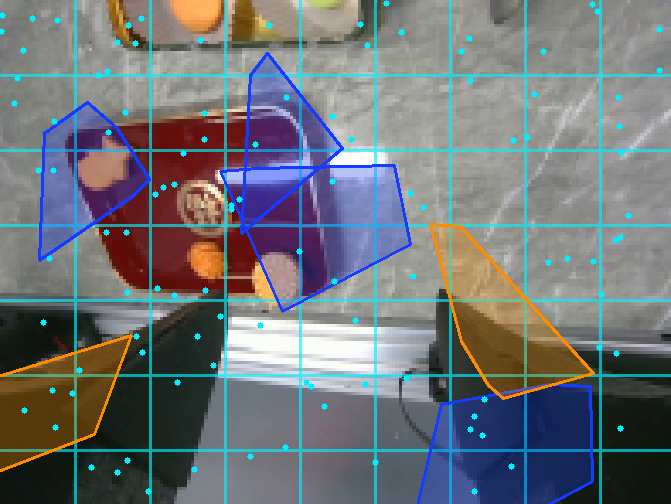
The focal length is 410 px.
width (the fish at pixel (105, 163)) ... 4.5 cm
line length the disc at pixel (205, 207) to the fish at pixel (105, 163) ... 9.7 cm
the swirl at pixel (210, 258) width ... 4.1 cm
